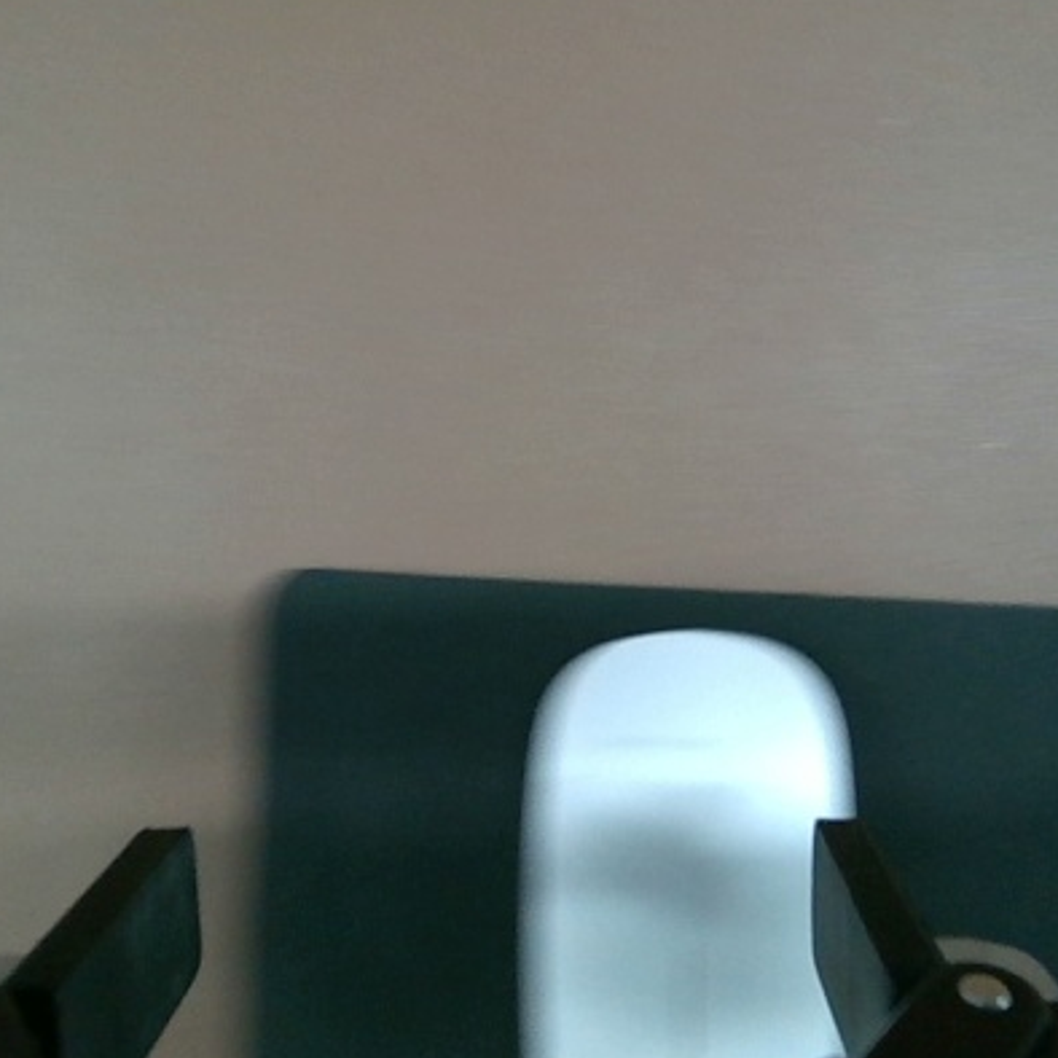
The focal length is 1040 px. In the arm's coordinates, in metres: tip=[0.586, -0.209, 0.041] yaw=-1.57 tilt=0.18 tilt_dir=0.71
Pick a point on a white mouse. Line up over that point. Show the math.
White mouse: at (680, 841)
Spot straight below the gripper: (547, 773)
Error right in the image ~ 0.026 m
Error up in the image ~ -0.012 m
Image right, in the arm's axes = (cos(yaw), sin(yaw)) = (cos(-1.57), sin(-1.57)) = (0.001, -1.000)
Image up, in the arm's axes = (-sin(yaw), cos(yaw)) = (1.000, 0.001)
Move = error right * image right + error up * image up = 0.026 * (0.001, -1.000) + (-0.012) * (1.000, 0.001) = (-0.012, -0.026) m
New position = tip + move = (0.586, -0.209) + (-0.012, -0.026) = (0.574, -0.235) m
Distance to move = sqrt((-0.012)**2 + (-0.026)**2) = 0.029 m
Already lined up (within 0.02 m)? 0.029 >= 0.02, so no
